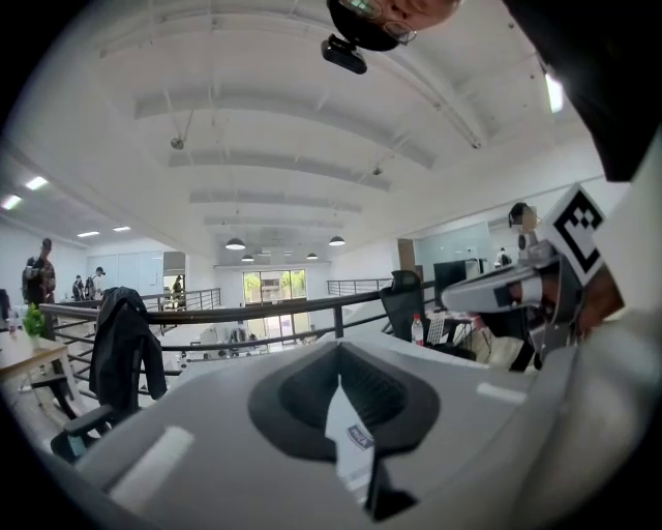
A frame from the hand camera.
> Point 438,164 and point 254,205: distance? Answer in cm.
465.0
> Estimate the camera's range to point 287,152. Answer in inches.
100.1
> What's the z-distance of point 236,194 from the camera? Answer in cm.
326.2
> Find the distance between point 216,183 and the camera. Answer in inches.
110.4
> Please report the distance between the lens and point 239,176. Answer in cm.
278.9
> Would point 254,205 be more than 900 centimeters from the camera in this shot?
No
